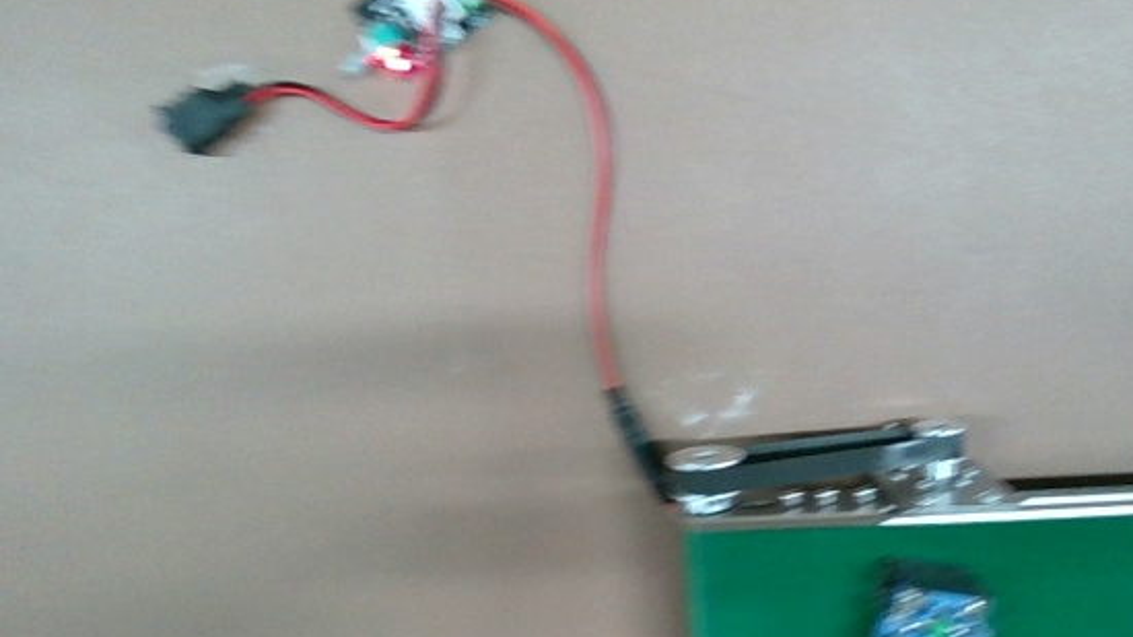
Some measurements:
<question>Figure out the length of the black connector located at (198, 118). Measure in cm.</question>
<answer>3.5</answer>
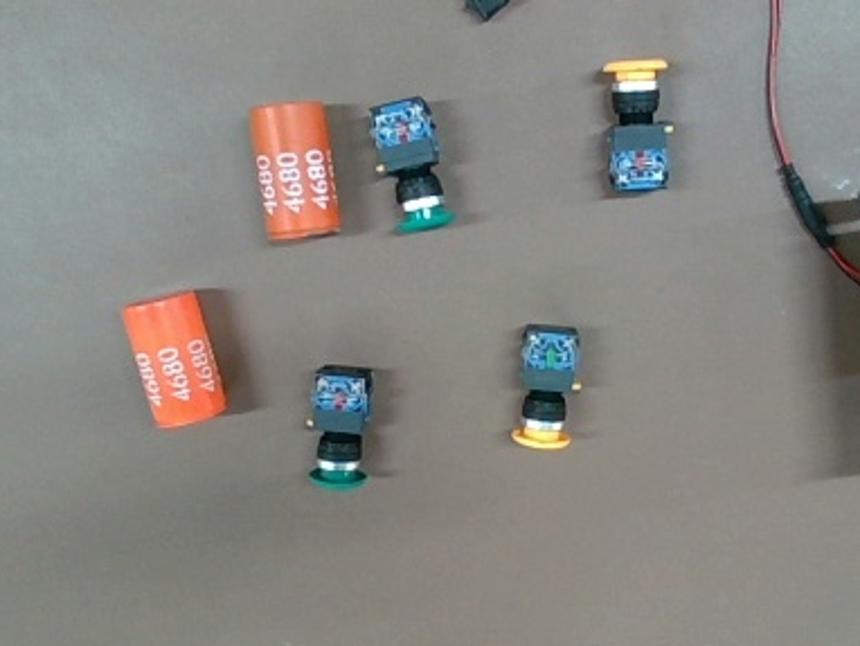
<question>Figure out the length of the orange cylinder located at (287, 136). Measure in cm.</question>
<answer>7.9</answer>
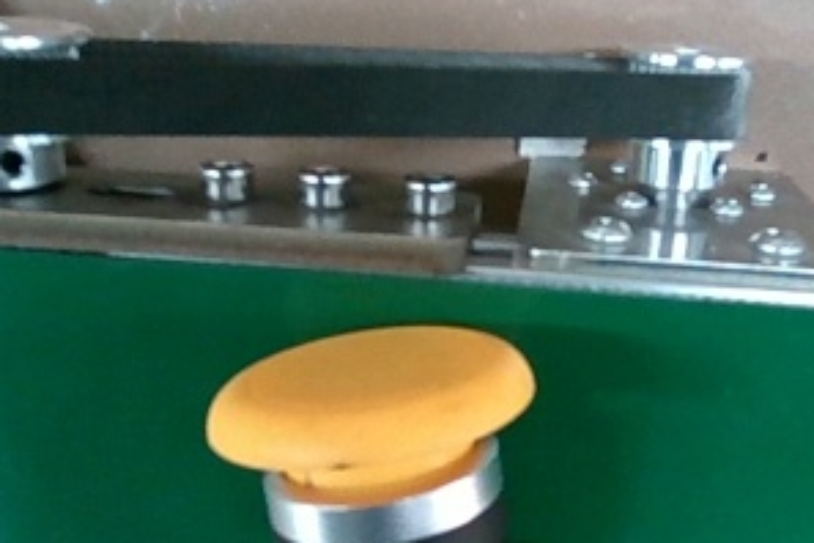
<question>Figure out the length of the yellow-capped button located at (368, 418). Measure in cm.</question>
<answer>3.9</answer>
